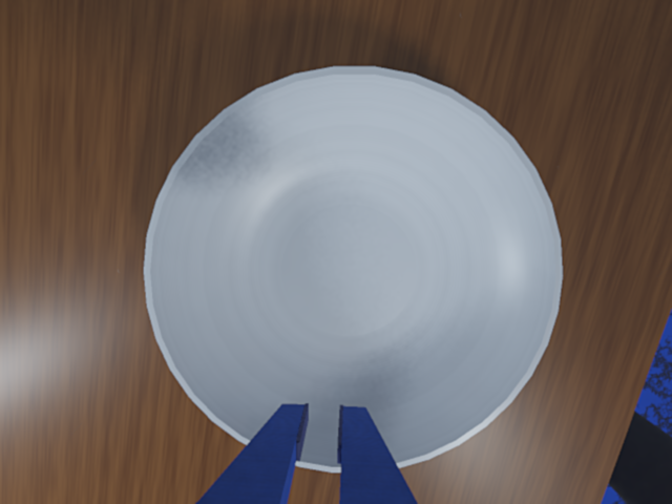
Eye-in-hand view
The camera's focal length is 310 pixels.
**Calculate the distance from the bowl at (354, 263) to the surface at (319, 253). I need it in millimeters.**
21 millimeters

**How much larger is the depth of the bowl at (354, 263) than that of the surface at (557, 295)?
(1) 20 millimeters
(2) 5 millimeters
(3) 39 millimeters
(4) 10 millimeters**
3

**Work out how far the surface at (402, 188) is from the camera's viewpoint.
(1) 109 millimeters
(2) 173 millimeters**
2

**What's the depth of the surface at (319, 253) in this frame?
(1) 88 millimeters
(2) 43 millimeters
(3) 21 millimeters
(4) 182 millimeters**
4

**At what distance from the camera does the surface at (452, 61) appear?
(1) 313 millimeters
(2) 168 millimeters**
2

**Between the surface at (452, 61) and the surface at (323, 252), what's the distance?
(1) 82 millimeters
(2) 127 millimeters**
2

